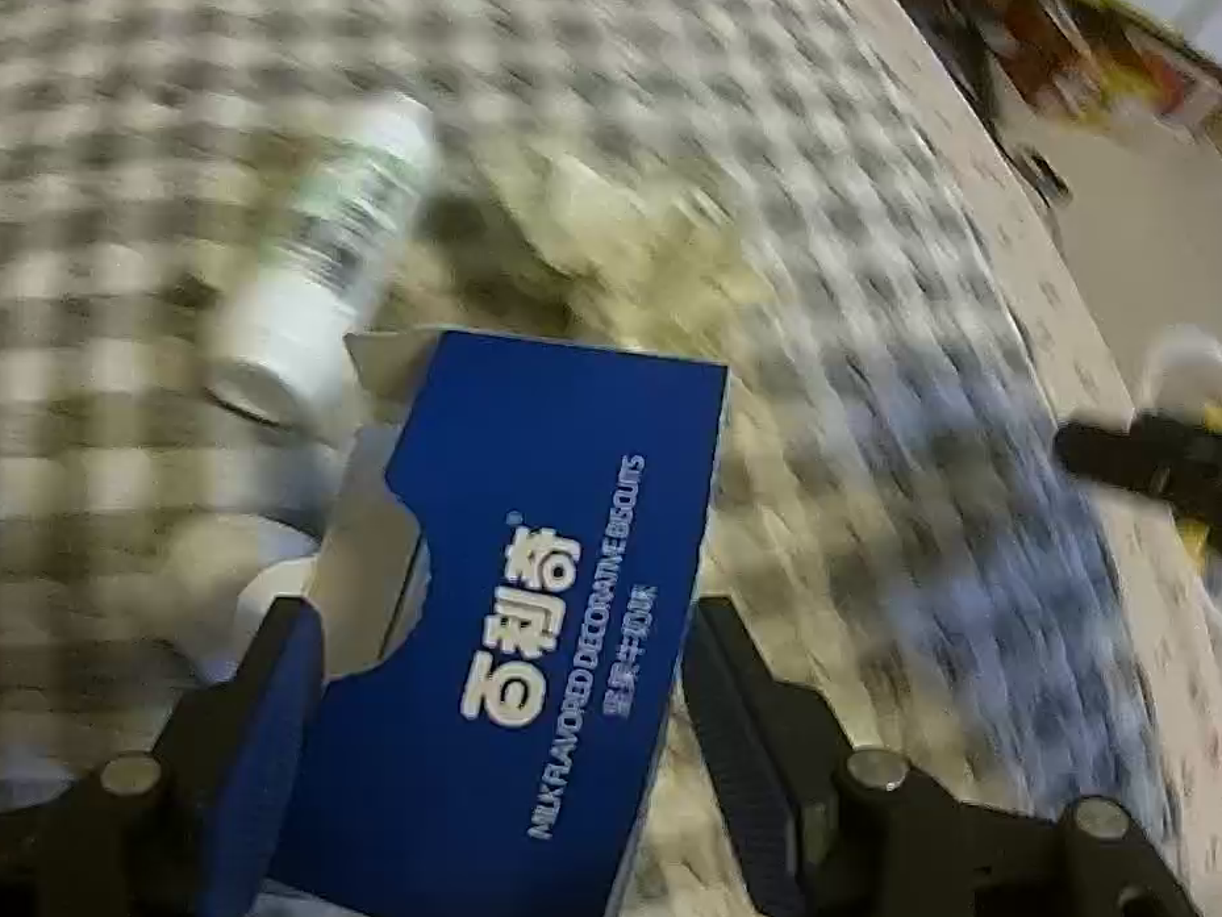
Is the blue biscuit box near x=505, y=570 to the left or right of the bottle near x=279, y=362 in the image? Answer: right
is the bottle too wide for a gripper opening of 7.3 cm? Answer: no
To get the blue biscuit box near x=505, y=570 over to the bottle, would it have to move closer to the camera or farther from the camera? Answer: farther
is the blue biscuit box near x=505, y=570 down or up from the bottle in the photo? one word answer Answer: down
